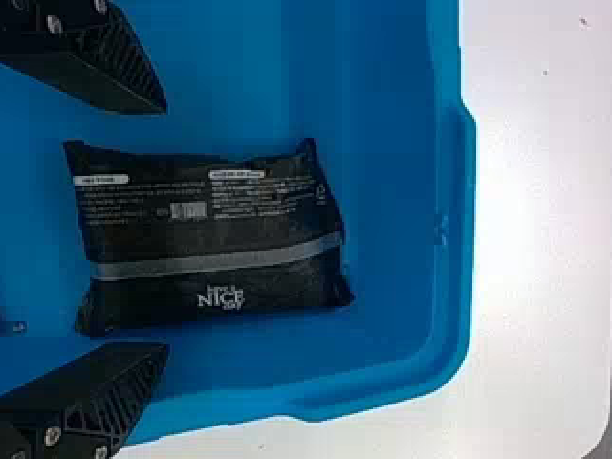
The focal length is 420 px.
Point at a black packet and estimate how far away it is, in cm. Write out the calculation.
Pixel: (215, 232)
Opposite edges: (84, 239), (343, 224)
Size in pixels = sqrt((343 - 84)^2 + (239 - 224)^2) = 259 px
Physical size ≈ 12.4 cm
Distance from the camera = focal length * physical size / size in pixels = 420 * 12.4 / 259 = 20.1 cm
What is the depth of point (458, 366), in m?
0.178
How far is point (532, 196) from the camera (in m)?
0.273
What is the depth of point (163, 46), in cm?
19.7
